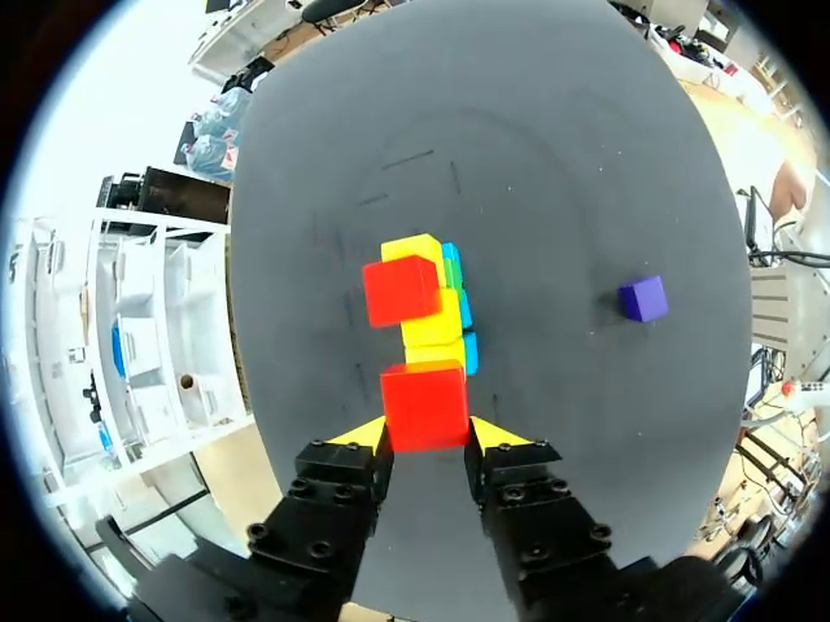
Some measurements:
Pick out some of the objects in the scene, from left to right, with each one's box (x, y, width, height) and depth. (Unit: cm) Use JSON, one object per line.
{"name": "yellow cube", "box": [381, 233, 65, 55], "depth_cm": 15.3}
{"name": "yellow cube", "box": [401, 289, 61, 60], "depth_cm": 15.1}
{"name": "yellow cube", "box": [405, 338, 61, 33], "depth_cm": 15.9}
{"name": "green cube", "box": [444, 258, 19, 35], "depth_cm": 19.2}
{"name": "blue cube", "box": [459, 290, 14, 39], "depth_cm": 22.0}
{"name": "blue cube", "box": [463, 332, 16, 44], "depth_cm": 21.5}
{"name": "purple cube", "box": [619, 276, 49, 47], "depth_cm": 16.2}

